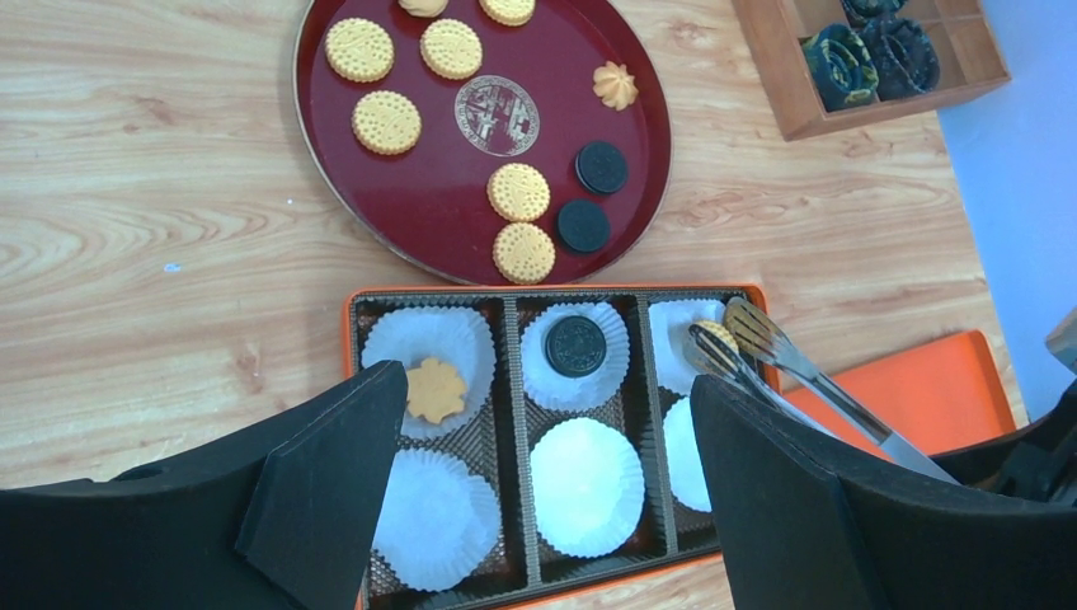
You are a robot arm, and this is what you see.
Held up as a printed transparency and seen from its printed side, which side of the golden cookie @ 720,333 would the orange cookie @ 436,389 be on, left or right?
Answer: left
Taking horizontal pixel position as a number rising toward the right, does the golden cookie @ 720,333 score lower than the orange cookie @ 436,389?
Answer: no
